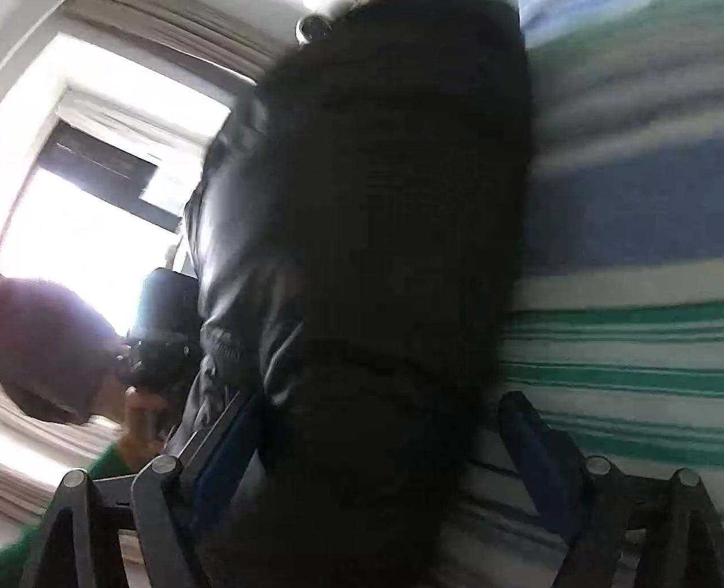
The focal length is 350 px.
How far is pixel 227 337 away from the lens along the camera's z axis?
126 millimetres

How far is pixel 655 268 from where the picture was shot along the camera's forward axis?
0.08 metres

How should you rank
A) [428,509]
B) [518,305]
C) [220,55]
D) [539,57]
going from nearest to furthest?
[428,509] → [518,305] → [539,57] → [220,55]

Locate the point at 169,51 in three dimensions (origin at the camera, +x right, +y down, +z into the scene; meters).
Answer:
(-1.245, -1.524, 1.570)

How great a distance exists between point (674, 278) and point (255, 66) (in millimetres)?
2394

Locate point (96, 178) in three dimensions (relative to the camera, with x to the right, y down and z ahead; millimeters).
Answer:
(-2138, -916, 2094)

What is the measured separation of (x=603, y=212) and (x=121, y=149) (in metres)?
3.12

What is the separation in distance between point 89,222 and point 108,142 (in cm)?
66.5

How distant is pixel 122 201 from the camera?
2.23 meters

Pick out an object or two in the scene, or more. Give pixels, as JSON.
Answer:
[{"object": "jacket", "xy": [385, 220]}, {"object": "bright window", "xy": [72, 209]}, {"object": "dark cap", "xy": [44, 351]}]

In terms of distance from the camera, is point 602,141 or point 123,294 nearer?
point 602,141

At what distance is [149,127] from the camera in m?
2.11

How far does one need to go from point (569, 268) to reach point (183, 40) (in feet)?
8.12

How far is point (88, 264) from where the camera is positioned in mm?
2043

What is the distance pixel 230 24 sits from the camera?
1.70 metres

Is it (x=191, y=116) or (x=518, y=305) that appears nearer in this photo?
(x=518, y=305)

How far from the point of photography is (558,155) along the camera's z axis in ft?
0.45

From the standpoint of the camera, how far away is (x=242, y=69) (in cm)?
177.8
